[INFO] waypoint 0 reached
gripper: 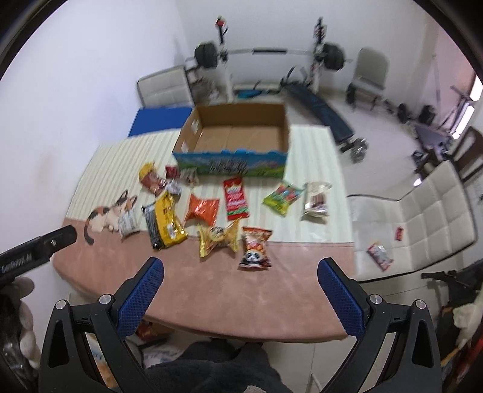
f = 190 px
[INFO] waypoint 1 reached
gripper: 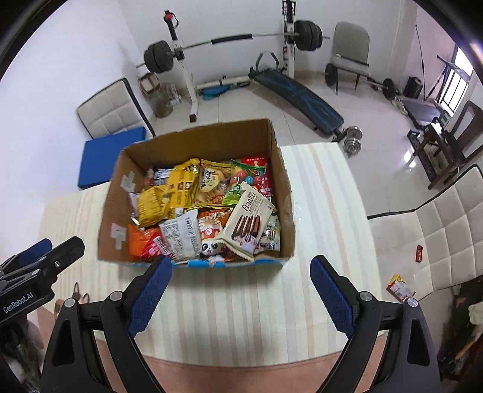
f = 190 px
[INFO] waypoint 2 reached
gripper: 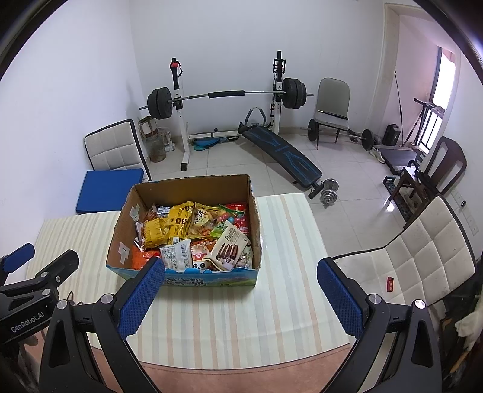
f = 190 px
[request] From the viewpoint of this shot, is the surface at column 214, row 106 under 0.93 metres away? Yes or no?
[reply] no
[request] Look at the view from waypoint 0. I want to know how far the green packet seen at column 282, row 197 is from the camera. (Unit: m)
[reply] That's 0.559 metres.
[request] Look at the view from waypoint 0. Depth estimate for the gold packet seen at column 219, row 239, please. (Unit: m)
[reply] The gold packet seen at column 219, row 239 sits about 0.499 metres away.
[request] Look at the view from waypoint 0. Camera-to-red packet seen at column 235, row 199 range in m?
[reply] 0.563 metres.
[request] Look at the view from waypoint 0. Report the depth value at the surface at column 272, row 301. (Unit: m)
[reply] Estimated at 0.437 metres.
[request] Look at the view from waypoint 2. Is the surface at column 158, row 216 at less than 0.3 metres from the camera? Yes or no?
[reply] no
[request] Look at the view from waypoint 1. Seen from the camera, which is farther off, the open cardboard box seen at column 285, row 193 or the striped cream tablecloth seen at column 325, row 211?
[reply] The striped cream tablecloth is the farther one.
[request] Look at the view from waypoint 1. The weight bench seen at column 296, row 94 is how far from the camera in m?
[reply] I'd estimate 1.309 metres.
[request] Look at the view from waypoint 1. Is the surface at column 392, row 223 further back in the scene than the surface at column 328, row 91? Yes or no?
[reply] no
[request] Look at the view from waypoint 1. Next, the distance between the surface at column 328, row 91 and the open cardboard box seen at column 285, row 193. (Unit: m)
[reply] Approximately 1.937 metres.
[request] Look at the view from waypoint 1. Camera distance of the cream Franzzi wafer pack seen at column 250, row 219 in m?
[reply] 0.296 metres, roughly.
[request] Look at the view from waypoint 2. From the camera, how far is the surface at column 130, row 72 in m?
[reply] Roughly 1.229 metres from the viewpoint.
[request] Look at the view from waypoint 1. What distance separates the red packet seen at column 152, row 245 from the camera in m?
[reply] Somewhere near 0.298 metres.
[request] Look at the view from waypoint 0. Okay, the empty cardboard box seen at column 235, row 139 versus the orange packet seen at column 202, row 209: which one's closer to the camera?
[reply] The orange packet is nearer.
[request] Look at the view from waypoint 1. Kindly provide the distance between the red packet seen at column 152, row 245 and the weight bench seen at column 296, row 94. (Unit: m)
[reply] Roughly 1.549 metres.
